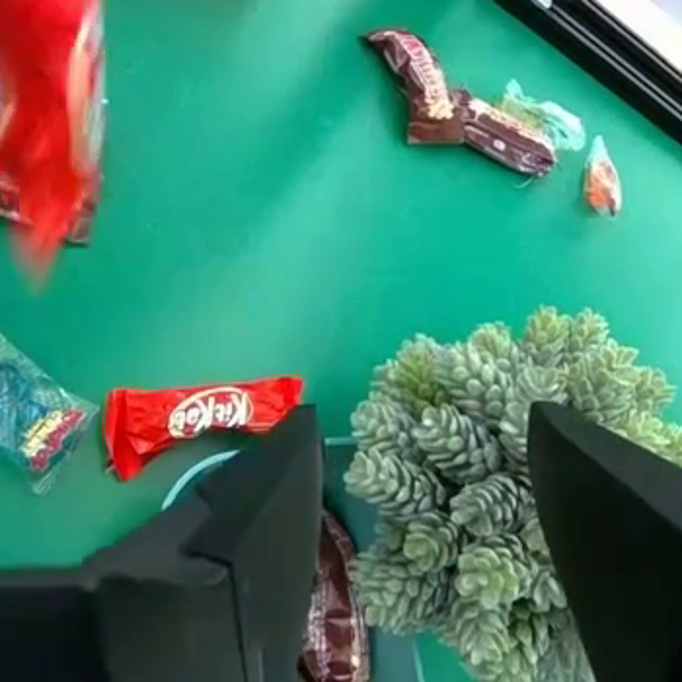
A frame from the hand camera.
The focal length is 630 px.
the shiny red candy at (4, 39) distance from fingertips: 11.4 cm
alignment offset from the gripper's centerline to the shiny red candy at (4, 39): Left by 8.2 cm / up by 6.6 cm
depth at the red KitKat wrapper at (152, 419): 25.2 cm
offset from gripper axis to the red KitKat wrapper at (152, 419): Left by 9.4 cm / down by 6.6 cm
